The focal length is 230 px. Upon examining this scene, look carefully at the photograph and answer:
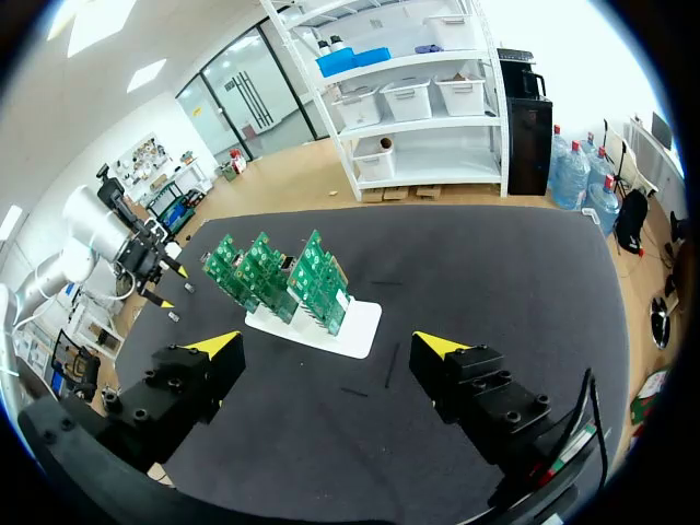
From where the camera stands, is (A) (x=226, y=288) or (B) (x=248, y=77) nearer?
(A) (x=226, y=288)

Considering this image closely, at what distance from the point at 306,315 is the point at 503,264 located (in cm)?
29.6

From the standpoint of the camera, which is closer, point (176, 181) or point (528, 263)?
point (528, 263)

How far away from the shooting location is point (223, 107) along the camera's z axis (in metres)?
3.125

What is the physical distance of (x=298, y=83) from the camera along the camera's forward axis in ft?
8.435

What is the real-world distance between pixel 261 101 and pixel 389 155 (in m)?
2.817

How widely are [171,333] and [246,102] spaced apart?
12.653 feet

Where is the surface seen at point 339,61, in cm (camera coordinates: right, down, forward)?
(2.1, -109.5, 96.5)

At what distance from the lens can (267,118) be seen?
3.182m

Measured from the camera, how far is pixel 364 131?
1.287 m

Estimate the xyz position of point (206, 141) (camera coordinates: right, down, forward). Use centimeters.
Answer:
(-264.4, -232.3, 376.0)

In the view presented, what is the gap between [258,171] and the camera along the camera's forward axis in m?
3.350

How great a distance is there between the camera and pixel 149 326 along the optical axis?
492 millimetres

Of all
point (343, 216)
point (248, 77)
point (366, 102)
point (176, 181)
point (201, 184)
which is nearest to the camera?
point (343, 216)

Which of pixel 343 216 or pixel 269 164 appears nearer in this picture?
pixel 343 216

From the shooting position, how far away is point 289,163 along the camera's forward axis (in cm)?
302.1

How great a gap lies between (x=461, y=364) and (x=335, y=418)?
22.6 cm

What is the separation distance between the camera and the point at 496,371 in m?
0.062

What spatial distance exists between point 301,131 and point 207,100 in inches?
79.60

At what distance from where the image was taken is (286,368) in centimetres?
29.4

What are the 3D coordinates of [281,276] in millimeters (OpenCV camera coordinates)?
(-68, 26, 286)

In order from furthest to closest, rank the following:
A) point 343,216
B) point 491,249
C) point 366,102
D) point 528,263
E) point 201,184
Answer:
1. point 201,184
2. point 366,102
3. point 343,216
4. point 491,249
5. point 528,263

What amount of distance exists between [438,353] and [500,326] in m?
0.214
